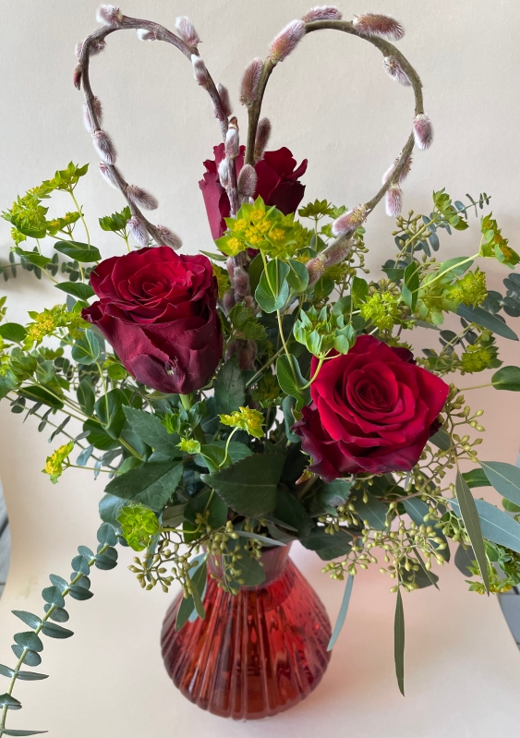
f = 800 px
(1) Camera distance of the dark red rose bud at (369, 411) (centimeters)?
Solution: 38.6 centimetres.
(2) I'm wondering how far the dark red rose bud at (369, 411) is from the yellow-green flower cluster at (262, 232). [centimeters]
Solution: 10.0 centimetres.
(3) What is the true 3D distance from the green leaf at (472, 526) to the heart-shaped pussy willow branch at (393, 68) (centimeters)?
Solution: 23.9 centimetres.
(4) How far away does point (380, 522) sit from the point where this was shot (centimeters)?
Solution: 48.4 centimetres.
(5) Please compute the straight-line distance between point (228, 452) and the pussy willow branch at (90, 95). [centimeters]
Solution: 20.7 centimetres.
